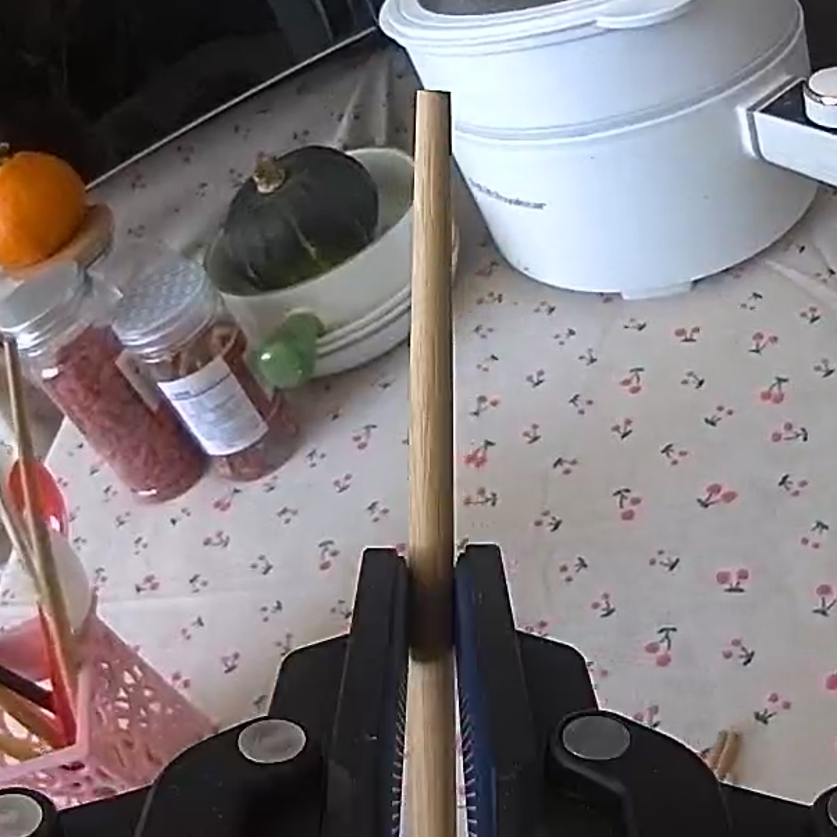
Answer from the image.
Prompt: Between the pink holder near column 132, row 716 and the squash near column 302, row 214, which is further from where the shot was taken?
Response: the squash

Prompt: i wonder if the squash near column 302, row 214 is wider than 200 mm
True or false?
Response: false

